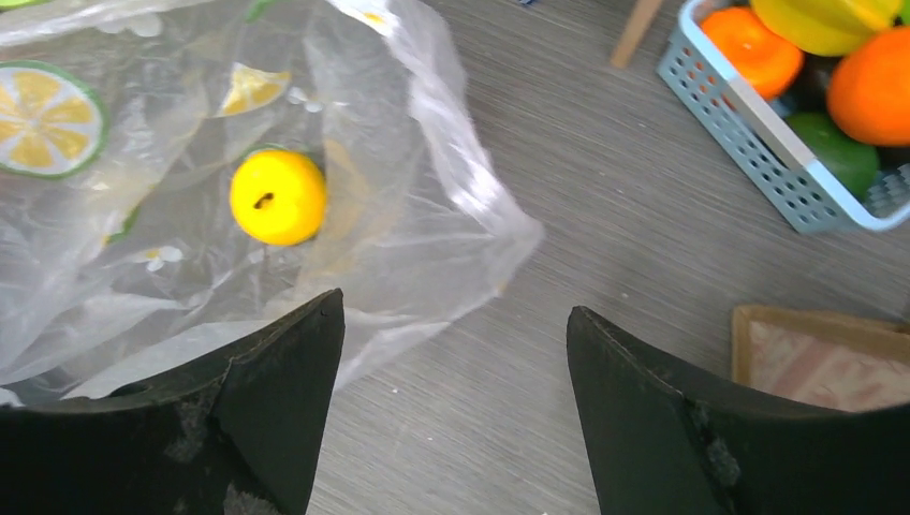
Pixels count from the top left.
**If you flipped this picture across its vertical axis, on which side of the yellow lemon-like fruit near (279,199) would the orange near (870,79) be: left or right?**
left

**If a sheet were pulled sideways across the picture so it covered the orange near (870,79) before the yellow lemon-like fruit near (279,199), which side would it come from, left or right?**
right

